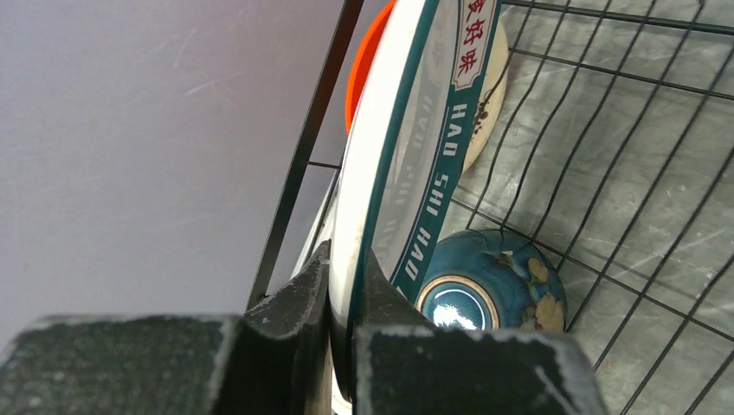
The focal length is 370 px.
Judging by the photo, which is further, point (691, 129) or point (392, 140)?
point (691, 129)

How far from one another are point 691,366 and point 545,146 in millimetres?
183

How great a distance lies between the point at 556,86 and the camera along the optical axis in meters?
0.301

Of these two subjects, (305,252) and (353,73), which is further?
(305,252)

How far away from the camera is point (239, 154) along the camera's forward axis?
1.241 feet

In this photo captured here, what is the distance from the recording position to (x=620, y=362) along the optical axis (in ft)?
0.905

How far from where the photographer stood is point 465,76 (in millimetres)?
154

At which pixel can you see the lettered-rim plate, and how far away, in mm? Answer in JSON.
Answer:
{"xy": [434, 130], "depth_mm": 146}

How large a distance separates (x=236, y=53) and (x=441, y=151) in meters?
0.246

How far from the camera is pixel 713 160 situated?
0.246 meters

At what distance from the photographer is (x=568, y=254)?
0.295m

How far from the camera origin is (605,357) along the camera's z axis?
281mm

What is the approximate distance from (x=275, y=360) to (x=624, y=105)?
322 millimetres

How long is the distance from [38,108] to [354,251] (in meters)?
0.281

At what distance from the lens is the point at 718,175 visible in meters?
0.244

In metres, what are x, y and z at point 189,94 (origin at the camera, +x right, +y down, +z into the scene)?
(-0.149, -0.097, 0.313)

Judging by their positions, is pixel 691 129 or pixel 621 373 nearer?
pixel 691 129

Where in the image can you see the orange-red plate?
(365, 65)

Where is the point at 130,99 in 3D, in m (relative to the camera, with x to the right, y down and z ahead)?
(-0.181, -0.085, 0.285)
